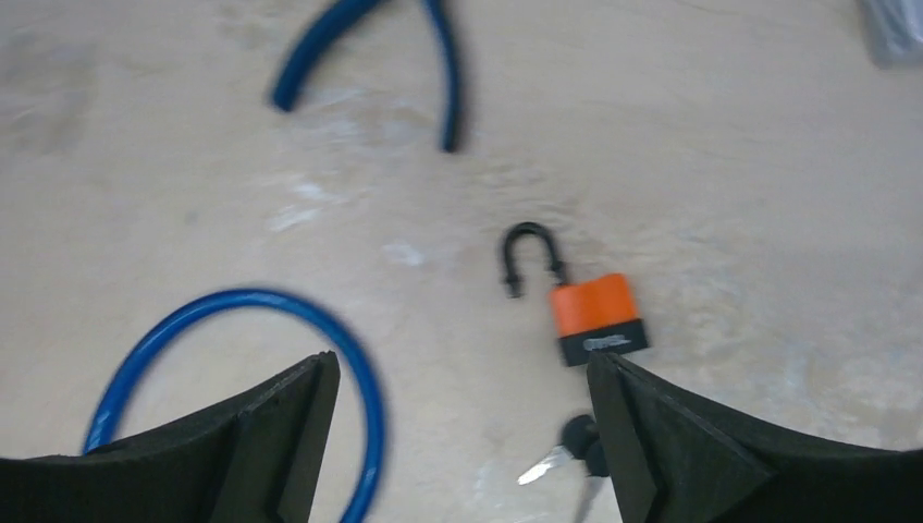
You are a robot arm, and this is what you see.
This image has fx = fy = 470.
is the orange padlock @ <598, 318> down or up from the small key @ <578, 433> in the photo? one word answer
up
Which direction in the image should the orange padlock @ <598, 318> move to be in line with the gripper? Say right or left.
left
Say left or right: where is the gripper relative to the small key @ <578, 433> in the picture?
left
